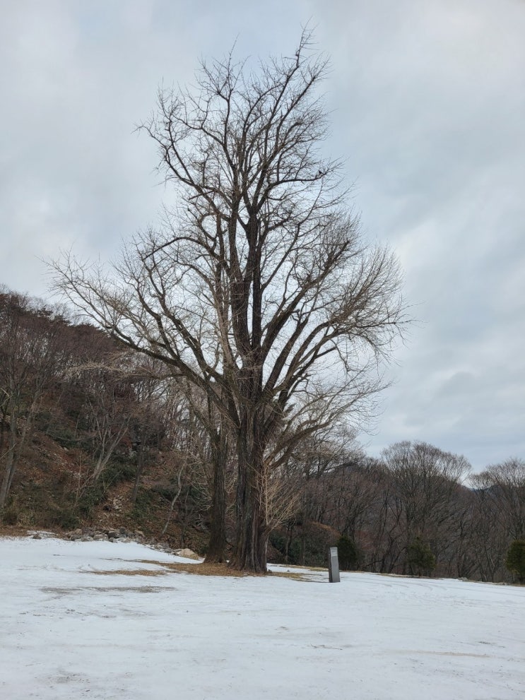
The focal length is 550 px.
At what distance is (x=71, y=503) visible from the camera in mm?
26484

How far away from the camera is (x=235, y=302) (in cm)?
1356

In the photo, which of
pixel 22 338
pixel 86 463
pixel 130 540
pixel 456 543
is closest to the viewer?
pixel 130 540

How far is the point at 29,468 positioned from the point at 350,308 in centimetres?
2165

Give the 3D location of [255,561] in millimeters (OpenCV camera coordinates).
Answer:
(-162, 4851, 12594)

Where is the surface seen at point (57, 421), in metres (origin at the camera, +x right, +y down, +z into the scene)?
(-11.94, 4.16, 31.97)

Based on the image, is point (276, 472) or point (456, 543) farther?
point (456, 543)

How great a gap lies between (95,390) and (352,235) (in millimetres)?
19296

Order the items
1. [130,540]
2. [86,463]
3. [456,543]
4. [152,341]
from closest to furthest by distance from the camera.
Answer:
[152,341] < [130,540] < [86,463] < [456,543]

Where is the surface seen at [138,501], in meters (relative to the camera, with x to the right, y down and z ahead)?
(-6.92, 8.42, 30.53)

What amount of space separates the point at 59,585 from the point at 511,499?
4022cm

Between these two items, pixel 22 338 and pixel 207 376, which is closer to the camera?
pixel 207 376

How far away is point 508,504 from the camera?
1607 inches

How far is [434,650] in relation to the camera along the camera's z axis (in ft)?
14.5

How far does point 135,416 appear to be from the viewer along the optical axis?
27406mm

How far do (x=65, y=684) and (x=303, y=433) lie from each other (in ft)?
33.7

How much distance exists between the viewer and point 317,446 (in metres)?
13.7

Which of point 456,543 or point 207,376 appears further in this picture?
point 456,543

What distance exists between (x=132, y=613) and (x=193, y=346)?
7.91 m

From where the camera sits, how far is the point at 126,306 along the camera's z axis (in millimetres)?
12414

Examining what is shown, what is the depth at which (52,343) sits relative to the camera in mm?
24719

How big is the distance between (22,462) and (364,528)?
1057 inches

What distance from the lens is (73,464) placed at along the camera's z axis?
1196 inches
